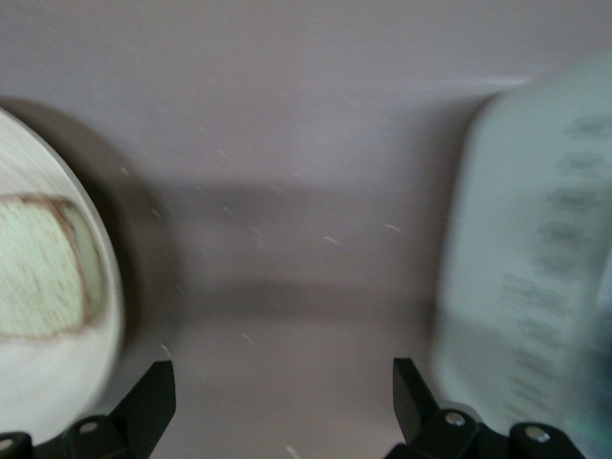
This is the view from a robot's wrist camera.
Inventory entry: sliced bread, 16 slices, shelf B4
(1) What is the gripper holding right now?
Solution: Nothing, it's empty
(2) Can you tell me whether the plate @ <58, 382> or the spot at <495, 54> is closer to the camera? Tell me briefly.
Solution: The spot at <495, 54> is closer to the camera.
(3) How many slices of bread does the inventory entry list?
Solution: The entry lists 16 slices of bread.
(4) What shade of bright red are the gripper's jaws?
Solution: They're black, not red
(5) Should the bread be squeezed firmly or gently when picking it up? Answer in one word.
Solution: Gently
